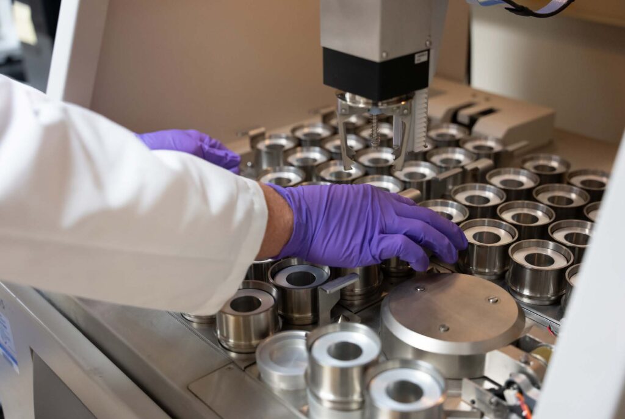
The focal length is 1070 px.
Question: Tell me the distance between the camera and the shiny metal cylinder @ column 340, row 363. (Unit: centimetres)
Answer: The estimated depth of the shiny metal cylinder @ column 340, row 363 from the camera is 87.7 cm.

Question: If I'm looking through this camera, how far away is the purple nitrile glove @ column 365, row 227? (Unit: centimetres)
Answer: Along the camera's viewing axis, the purple nitrile glove @ column 365, row 227 is 101.4 cm out.

Question: is the metal disc lid @ column 453, row 315 further away than 60 cm from cam
Write 1 for yes and 0 for no.
Answer: 1

Question: what depth is point column 95, row 143 at
(Unit: centimetres)
Answer: Point column 95, row 143 has a depth from the camera of 89.5 cm.

Question: Using depth, how far is point column 362, row 211 from the purple nitrile glove @ column 365, row 227? (Unit: centimetres)
Answer: As the crow flies, point column 362, row 211 to the purple nitrile glove @ column 365, row 227 is 1.7 cm.

Question: Check whether the distance from the camera to point column 362, row 211 exceeds 57 cm. Write 1 for yes and 0 for no.
Answer: 1

Question: Tell me the distance between the camera and point column 290, row 355. (Unit: centimetres)
Answer: Point column 290, row 355 has a depth from the camera of 95.3 cm.

Question: If I drew a straight line from the metal disc lid @ column 453, row 315 to the shiny metal cylinder @ column 340, row 363, how long would it be? (Unit: centimetres)
Answer: The 3D distance between the metal disc lid @ column 453, row 315 and the shiny metal cylinder @ column 340, row 363 comes to 13.2 cm.

